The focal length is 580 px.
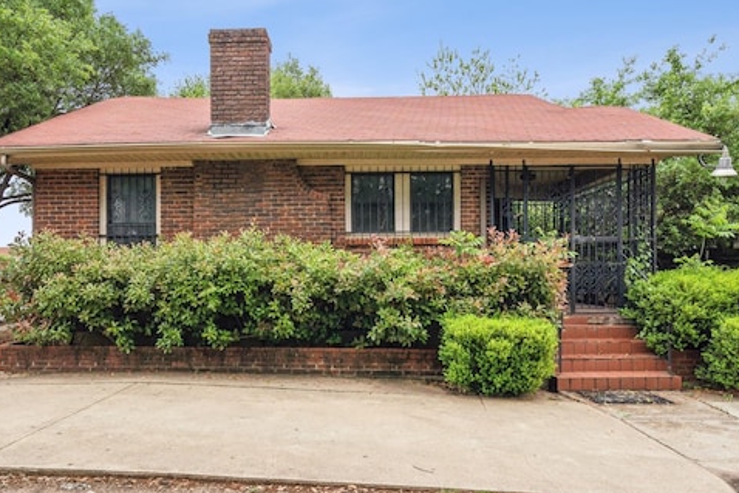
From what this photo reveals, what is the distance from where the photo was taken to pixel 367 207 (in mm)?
9161

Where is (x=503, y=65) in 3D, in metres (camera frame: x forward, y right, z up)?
(24.19, 5.47, 7.40)

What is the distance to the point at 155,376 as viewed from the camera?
649cm

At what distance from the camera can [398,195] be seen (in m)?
9.19

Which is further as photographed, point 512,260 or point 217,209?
point 217,209

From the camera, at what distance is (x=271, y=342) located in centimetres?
687

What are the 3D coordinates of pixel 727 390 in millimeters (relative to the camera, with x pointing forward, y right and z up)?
(6672, 4067, -1640)

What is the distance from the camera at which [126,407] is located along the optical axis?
198 inches

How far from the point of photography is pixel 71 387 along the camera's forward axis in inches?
230

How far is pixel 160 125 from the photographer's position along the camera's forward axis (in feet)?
31.8

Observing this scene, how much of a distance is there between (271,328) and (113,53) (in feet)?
41.1

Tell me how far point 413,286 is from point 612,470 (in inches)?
125

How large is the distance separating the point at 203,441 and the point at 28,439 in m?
1.25

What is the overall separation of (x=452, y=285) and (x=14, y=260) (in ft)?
17.5

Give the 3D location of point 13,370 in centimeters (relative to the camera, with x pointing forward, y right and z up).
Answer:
(676, -427, -148)

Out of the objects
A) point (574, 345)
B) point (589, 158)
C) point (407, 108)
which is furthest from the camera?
point (407, 108)

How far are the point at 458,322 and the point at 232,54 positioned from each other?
601 cm

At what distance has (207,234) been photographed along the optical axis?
347 inches

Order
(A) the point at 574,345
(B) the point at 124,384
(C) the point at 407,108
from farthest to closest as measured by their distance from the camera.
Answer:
(C) the point at 407,108, (A) the point at 574,345, (B) the point at 124,384

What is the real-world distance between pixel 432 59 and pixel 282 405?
71.9ft

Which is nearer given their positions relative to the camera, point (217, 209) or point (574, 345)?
point (574, 345)

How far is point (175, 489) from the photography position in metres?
3.30

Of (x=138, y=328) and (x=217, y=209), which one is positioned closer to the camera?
(x=138, y=328)
